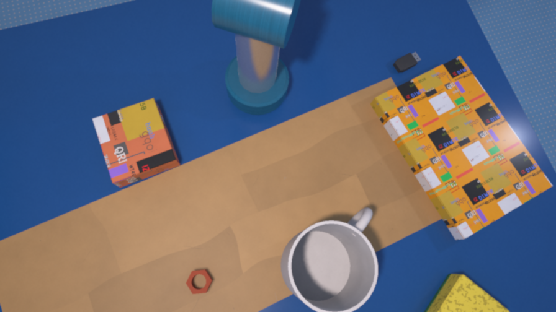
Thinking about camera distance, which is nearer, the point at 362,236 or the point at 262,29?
the point at 262,29

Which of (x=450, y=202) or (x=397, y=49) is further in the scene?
(x=397, y=49)

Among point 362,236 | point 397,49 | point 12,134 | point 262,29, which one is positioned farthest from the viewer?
point 397,49

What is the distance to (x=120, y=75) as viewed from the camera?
510mm

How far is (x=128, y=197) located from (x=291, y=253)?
228 millimetres

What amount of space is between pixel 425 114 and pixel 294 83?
0.18 meters

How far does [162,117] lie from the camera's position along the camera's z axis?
49.2cm

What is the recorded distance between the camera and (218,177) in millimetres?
479

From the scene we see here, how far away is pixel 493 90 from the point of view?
54.0 cm

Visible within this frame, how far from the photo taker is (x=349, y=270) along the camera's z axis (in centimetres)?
45.5

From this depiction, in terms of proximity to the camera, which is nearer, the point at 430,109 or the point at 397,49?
the point at 430,109

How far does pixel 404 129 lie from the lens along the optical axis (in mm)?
490

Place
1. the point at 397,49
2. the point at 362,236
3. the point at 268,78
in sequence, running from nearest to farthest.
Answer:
the point at 362,236 < the point at 268,78 < the point at 397,49

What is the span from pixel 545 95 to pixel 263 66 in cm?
123.2

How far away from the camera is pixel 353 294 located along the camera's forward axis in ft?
1.29

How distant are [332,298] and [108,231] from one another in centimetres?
27.8

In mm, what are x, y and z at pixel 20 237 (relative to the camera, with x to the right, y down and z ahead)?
(-305, 97, 445)

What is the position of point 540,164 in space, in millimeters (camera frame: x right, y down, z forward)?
(359, 11, 514)

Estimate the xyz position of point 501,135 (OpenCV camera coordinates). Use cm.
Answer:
(29.5, -2.7, 49.6)

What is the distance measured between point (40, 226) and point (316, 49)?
16.67 inches

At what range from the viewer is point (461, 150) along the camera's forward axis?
487 mm

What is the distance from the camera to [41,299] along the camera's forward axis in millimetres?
429

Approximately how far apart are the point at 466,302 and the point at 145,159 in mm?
407
